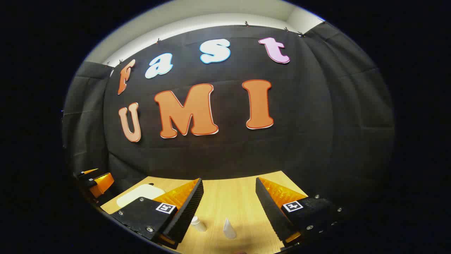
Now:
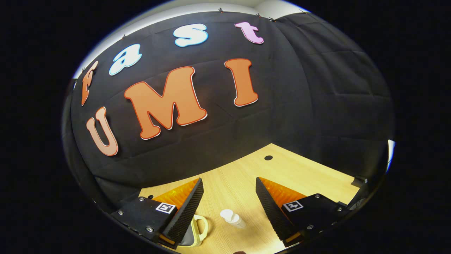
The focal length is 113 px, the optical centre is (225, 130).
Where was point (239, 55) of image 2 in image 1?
[260, 76]
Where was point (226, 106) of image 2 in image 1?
[239, 126]
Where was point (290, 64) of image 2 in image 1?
[315, 88]
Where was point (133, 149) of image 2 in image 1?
[152, 142]
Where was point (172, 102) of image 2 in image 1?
[190, 114]
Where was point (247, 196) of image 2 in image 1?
[224, 211]
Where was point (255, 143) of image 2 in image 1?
[262, 167]
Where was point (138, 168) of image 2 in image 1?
[151, 158]
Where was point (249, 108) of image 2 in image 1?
[262, 132]
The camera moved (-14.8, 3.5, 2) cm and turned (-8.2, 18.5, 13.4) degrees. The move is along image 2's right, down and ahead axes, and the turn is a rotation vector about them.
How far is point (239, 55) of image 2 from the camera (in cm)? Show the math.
In image 1: (260, 76)
Lens distortion: too large to triangulate
Depth by eye ≈ 50.0 cm
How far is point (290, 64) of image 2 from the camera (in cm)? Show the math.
In image 1: (315, 88)
Lens distortion: too large to triangulate
Depth by eye ≈ 56.7 cm
